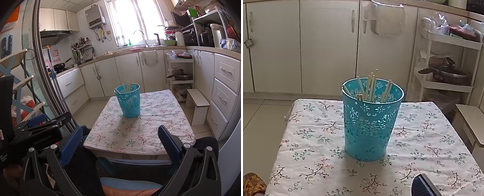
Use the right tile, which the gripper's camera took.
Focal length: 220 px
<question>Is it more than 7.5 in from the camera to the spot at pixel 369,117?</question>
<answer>Yes.</answer>
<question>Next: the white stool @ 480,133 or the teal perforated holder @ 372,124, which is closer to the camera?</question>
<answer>The teal perforated holder.</answer>
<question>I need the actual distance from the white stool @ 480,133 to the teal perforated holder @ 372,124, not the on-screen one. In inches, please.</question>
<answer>30.7 in.</answer>
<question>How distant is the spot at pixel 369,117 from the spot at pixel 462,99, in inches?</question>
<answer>45.7 in.</answer>
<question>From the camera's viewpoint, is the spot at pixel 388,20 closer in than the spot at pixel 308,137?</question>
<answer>No.</answer>
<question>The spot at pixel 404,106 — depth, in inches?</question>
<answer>29.5 in.</answer>
